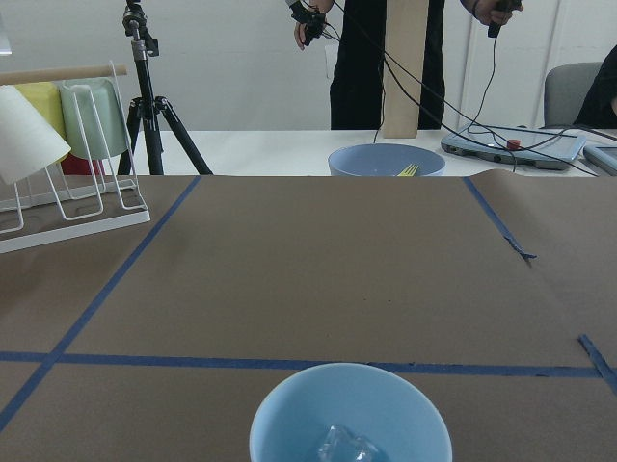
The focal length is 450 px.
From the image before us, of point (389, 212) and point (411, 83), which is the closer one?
point (389, 212)

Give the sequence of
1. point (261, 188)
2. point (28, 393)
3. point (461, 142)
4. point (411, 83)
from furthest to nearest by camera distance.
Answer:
point (411, 83) > point (461, 142) > point (261, 188) > point (28, 393)

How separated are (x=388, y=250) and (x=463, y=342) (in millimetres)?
148

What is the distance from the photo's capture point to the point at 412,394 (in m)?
0.19

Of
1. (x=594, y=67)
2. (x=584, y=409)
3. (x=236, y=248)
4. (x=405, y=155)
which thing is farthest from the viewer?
(x=594, y=67)

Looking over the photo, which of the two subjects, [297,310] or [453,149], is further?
[453,149]

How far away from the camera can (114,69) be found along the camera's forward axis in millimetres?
508

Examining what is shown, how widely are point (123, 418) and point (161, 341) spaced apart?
0.07m

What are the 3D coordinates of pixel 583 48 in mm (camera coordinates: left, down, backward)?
(-1417, -957, -2300)

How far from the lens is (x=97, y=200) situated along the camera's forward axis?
59.0 centimetres

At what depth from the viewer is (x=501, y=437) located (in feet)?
0.88

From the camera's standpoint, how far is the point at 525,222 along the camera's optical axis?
1.712 ft

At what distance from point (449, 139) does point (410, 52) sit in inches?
9.57

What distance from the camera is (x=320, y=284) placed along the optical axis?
41.5 centimetres

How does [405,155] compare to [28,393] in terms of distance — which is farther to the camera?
[405,155]

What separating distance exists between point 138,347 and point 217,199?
0.29 metres

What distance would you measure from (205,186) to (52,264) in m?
0.24

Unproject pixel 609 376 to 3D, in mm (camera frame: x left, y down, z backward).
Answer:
(-208, 99, -308)

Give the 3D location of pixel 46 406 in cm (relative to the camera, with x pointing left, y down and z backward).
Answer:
(17.2, 11.4, -29.3)

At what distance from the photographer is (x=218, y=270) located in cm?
44.0

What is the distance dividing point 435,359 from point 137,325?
0.774 ft

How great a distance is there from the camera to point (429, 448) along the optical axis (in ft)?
0.61

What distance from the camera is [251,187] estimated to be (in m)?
0.64
